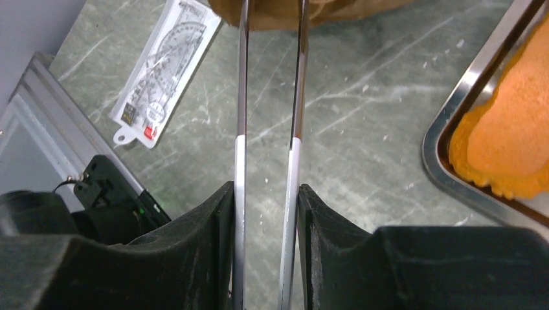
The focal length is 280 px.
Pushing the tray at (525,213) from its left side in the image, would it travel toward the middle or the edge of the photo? the edge
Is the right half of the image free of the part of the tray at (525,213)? no
